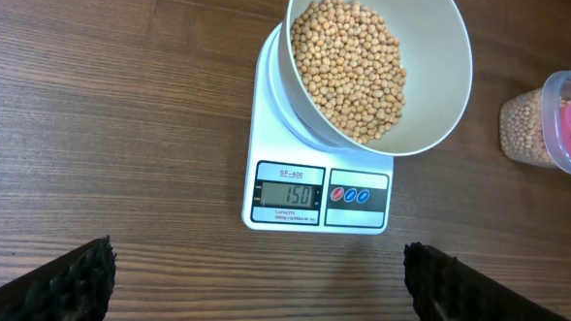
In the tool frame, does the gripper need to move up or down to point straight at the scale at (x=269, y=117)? down
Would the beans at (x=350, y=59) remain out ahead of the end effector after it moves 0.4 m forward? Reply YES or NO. NO
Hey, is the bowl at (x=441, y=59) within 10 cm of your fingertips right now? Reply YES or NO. NO
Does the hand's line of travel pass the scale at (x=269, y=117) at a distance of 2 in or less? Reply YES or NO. YES
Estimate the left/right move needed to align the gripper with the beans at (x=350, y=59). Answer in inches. 2.9 in right
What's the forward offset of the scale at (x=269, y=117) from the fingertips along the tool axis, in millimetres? 196 mm
